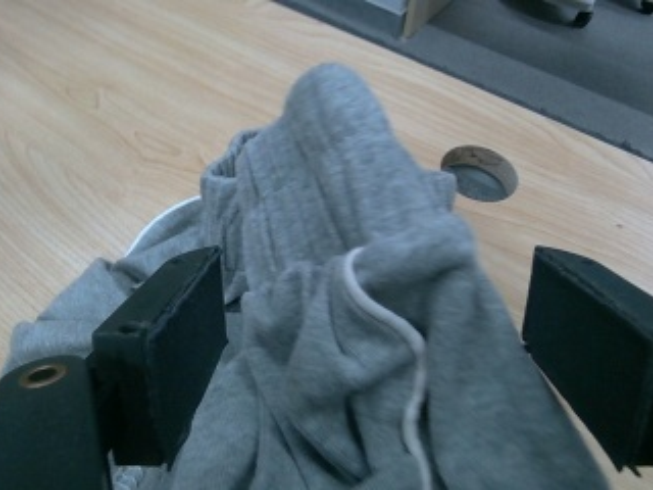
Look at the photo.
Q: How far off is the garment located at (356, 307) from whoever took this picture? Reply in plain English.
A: It's about 115mm away.
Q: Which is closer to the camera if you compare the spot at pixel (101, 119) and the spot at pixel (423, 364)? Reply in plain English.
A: Pretty sure it's the spot at pixel (423, 364).
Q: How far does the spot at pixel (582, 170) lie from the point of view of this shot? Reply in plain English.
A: The spot at pixel (582, 170) sits about 289mm away.
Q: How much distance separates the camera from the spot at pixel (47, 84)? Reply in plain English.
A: Close to 308mm.
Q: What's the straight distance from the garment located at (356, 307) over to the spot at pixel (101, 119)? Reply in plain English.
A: 254mm
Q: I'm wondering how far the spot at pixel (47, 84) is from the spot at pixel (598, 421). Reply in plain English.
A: ~362mm
